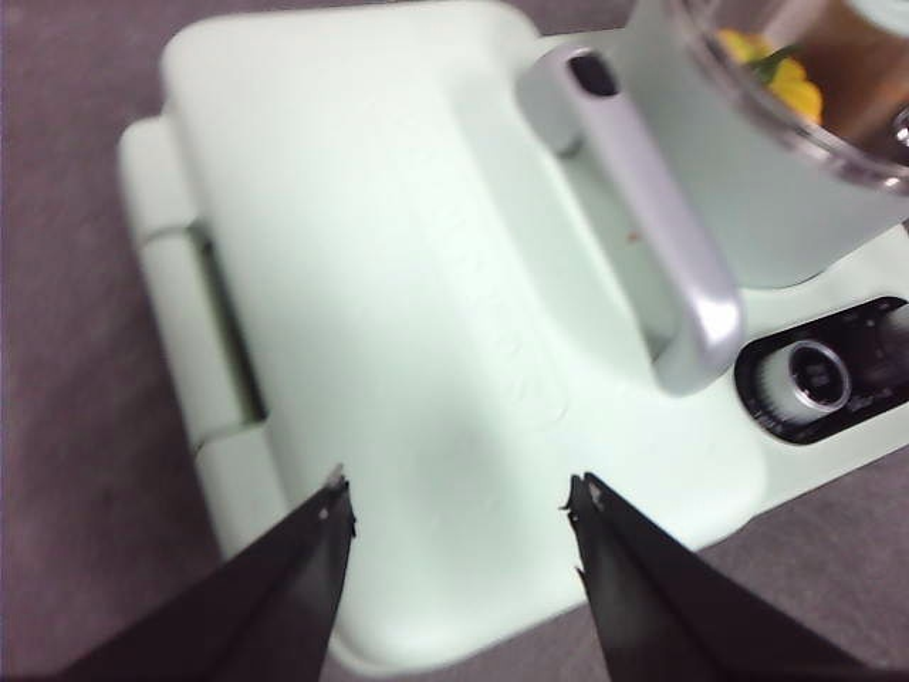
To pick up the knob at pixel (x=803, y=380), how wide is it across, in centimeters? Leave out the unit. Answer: 3.8
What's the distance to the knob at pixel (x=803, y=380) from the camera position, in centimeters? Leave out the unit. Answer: 27.4
